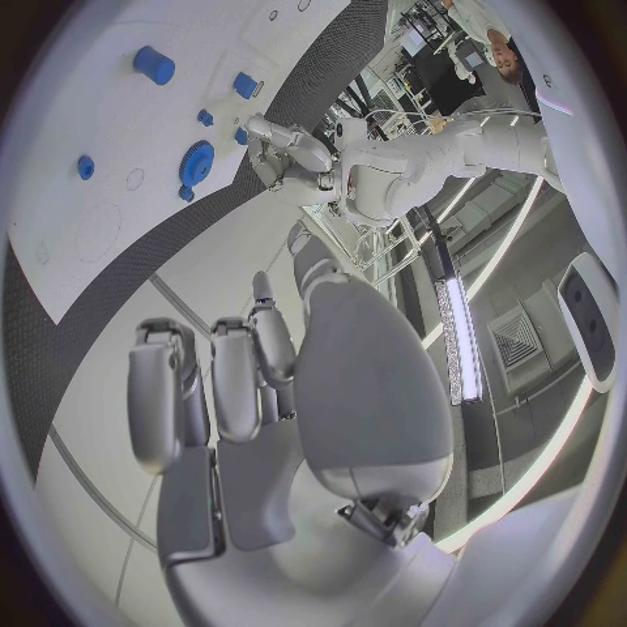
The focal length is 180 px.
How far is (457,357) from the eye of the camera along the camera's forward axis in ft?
1.545

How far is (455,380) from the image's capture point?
18.01 inches

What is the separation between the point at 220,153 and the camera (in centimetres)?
23.9

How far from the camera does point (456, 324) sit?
0.496 meters

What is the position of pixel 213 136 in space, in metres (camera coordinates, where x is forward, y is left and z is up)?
(0.193, 0.141, 0.215)

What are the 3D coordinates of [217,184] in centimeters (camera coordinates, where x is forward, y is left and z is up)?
(31.0, 19.1, 22.0)

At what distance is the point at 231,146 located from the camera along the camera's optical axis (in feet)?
0.833

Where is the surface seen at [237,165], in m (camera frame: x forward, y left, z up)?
(0.321, 0.156, 0.264)

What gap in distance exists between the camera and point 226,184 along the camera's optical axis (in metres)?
0.346

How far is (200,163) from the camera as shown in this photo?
19.1cm

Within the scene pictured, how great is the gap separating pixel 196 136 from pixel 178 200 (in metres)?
0.097

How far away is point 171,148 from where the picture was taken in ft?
0.460

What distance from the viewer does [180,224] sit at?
284mm
